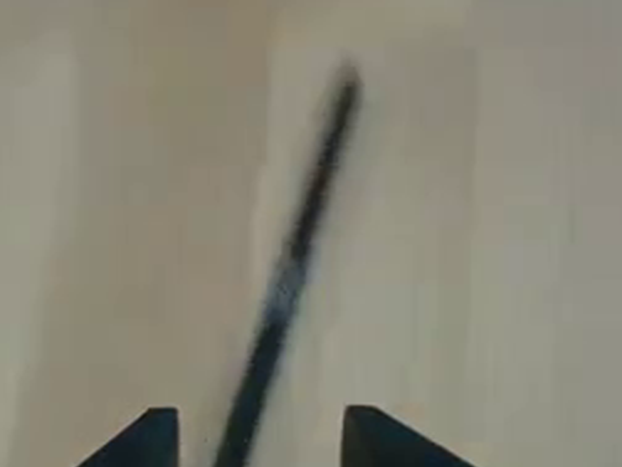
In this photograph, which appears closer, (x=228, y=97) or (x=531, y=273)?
(x=531, y=273)

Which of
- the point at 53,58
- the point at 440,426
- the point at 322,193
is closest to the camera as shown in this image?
the point at 440,426

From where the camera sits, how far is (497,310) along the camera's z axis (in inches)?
6.98

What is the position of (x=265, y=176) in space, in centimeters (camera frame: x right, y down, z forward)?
(-1.2, -1.3, 19.4)

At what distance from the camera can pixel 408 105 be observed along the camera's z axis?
0.653 ft

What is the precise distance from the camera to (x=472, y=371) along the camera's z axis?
17.2 cm

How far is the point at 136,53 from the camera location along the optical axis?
0.211m

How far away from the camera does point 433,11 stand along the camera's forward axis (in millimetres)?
209

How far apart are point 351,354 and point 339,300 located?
1.3 cm

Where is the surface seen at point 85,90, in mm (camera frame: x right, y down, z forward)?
(-59, -37, 207)

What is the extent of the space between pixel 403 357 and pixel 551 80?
7.6 centimetres

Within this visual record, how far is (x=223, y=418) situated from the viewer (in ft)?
0.558

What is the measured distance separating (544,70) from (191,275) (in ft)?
0.314

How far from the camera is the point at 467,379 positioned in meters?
0.171

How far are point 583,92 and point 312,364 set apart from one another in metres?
0.089

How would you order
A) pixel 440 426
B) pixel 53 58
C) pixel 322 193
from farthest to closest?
pixel 53 58, pixel 322 193, pixel 440 426

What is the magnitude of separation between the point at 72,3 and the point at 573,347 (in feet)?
0.507

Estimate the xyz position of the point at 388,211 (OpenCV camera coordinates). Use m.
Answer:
(0.017, -0.005, 0.188)

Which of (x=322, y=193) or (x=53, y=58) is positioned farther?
(x=53, y=58)

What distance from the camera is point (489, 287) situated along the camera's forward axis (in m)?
0.179

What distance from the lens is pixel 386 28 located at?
20.8cm

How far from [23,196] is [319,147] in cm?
7.5
